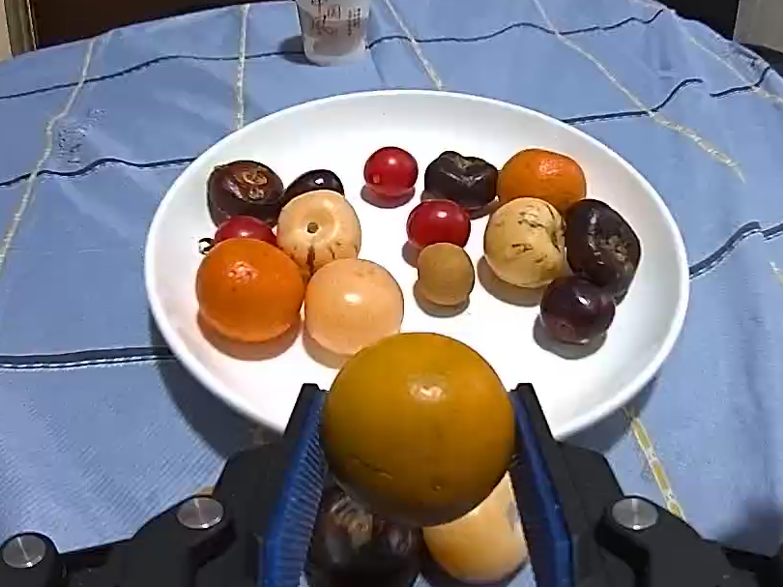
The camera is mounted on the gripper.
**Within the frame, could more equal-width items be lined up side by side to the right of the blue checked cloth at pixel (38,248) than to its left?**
Yes

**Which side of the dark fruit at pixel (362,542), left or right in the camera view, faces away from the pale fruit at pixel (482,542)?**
Left

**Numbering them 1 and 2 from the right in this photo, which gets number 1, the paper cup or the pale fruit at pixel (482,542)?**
The pale fruit

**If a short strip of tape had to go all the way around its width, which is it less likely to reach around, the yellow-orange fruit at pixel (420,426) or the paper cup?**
The paper cup

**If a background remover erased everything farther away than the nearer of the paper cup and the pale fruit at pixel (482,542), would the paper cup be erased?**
Yes

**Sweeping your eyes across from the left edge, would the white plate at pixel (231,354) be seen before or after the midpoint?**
Before

